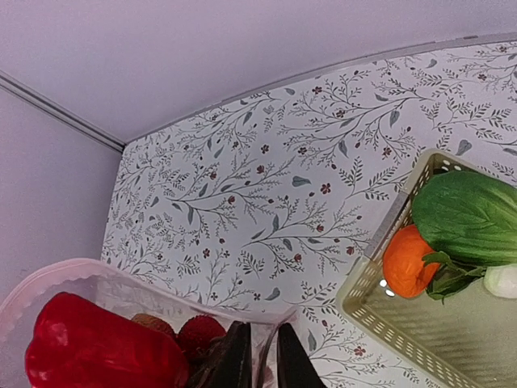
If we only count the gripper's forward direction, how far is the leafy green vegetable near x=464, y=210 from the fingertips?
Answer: 0.122 meters more.
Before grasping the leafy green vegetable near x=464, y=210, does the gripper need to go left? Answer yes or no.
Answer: No.
